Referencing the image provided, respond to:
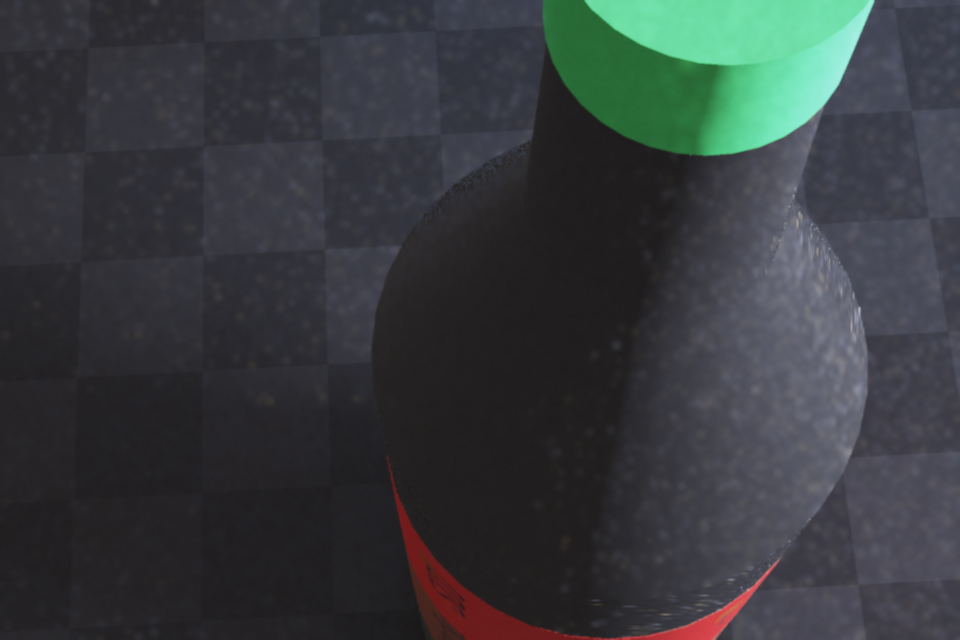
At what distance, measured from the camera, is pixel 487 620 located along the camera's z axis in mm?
286

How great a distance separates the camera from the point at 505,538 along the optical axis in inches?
9.16

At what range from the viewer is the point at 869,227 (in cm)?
45.9

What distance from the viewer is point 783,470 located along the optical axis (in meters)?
0.226

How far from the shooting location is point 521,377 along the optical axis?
0.690ft

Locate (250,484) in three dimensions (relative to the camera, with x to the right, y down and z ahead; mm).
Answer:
(-61, 44, 433)

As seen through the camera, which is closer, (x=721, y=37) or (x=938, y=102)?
(x=721, y=37)

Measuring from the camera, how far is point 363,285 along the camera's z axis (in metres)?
0.453

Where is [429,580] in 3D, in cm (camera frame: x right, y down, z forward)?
(-0.9, 4.9, 30.4)

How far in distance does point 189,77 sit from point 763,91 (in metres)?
0.356

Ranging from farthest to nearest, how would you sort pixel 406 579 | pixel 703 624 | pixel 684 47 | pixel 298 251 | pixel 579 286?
pixel 298 251 > pixel 406 579 > pixel 703 624 > pixel 579 286 > pixel 684 47

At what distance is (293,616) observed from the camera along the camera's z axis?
42.1 centimetres

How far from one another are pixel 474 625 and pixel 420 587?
36mm

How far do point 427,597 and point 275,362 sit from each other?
13.2 centimetres

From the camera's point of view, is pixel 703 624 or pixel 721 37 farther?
pixel 703 624

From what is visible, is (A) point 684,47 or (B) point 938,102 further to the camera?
(B) point 938,102

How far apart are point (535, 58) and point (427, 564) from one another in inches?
8.86

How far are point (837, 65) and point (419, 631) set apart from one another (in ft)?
0.972

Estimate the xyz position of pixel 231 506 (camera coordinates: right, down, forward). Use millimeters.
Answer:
(-66, 49, 431)

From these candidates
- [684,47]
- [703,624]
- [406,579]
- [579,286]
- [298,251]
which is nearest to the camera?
[684,47]

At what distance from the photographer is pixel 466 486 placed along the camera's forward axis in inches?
9.10

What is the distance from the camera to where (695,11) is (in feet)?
0.453
